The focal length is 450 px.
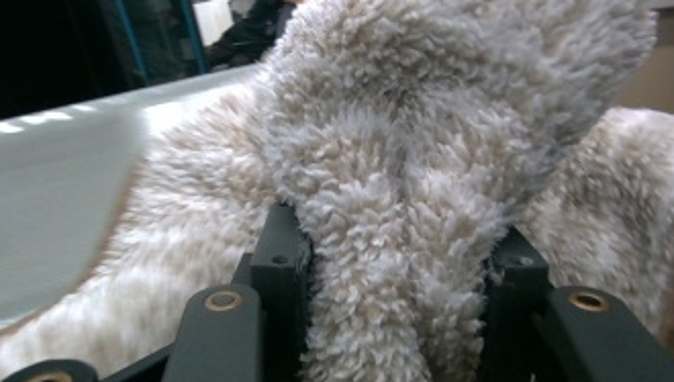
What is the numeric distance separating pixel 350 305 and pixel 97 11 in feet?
6.462

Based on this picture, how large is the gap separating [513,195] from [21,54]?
1.871 meters

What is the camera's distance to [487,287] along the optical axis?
0.251 feet

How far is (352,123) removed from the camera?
0.085 meters

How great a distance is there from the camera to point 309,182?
0.084m

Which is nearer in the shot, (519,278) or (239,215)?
(519,278)

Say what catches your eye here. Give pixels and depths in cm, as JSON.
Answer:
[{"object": "cloth", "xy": [423, 146], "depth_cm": 8.3}]

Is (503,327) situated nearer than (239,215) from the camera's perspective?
Yes

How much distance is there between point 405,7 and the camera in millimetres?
81

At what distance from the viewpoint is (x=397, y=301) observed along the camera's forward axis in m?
0.076

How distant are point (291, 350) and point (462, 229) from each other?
0.118ft

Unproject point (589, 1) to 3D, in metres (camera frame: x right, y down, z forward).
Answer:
(0.045, -0.034, 0.079)

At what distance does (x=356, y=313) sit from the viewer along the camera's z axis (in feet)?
0.247

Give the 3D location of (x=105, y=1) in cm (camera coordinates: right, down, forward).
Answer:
(-87.5, -71.7, 170.6)

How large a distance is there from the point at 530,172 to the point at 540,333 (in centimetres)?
2.8

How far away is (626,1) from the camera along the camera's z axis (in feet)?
0.261

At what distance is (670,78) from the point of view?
1.404 metres

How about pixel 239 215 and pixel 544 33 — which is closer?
pixel 544 33
